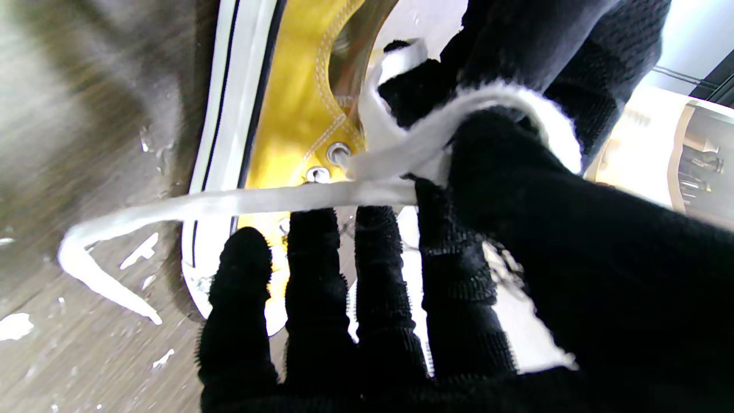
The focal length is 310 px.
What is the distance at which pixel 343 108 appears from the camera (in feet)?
0.462

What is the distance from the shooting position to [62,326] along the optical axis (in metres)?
0.135

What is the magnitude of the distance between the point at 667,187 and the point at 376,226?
34.88 inches

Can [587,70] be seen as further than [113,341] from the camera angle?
No

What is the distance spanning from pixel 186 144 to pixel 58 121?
0.051m

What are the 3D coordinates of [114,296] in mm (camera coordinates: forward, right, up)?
(152, -123, -42)

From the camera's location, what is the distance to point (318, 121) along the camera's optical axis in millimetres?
141

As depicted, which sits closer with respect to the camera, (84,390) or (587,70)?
(587,70)

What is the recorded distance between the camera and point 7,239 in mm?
105

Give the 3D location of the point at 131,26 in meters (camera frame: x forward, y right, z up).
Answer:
(0.110, -0.083, 0.066)

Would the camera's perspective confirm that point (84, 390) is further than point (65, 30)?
Yes

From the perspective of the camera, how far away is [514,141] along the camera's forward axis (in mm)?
63

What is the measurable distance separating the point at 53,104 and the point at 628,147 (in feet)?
3.281

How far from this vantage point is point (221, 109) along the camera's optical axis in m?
0.144

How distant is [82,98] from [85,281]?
0.079 metres

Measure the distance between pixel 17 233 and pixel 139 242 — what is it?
47 millimetres

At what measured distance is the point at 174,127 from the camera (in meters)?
0.141

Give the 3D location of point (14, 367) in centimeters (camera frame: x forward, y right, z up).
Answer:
(12.4, -14.3, -6.3)

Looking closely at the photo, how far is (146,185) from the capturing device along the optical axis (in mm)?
142

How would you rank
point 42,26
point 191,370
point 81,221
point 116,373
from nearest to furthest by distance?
point 42,26 < point 81,221 < point 116,373 < point 191,370

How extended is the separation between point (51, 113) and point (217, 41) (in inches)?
2.60

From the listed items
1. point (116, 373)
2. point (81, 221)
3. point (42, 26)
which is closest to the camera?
point (42, 26)

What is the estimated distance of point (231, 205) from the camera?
102 mm
